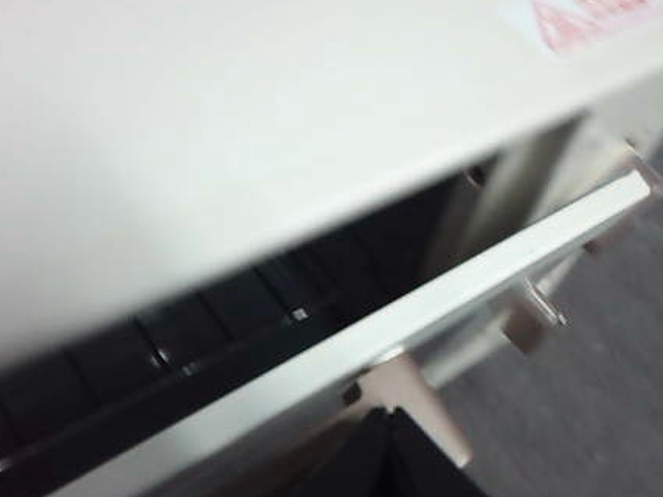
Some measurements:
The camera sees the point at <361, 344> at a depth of 0.133 metres.
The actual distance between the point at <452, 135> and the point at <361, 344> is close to 0.043 metres.
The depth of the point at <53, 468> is 0.218 metres.
